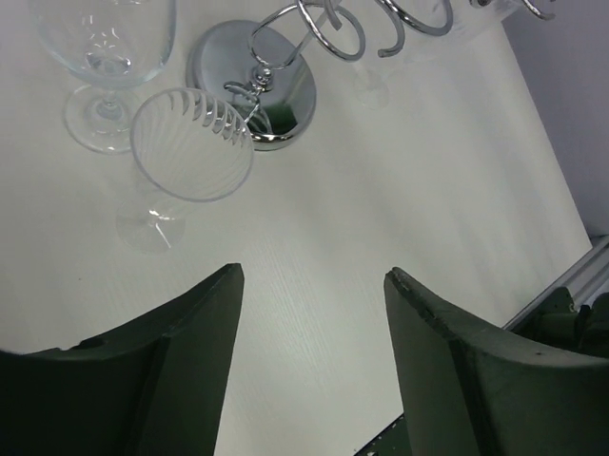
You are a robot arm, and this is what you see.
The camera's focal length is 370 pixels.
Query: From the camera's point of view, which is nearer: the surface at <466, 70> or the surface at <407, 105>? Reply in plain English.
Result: Looks like the surface at <407, 105>.
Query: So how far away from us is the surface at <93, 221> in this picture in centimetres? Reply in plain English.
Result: About 32.1 cm.
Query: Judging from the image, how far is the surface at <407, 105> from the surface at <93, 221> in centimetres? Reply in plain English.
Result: Straight line: 42.2 cm.
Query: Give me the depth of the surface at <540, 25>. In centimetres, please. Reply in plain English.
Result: Its depth is about 69.8 cm.
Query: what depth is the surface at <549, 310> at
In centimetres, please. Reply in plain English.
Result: 58.4 cm.
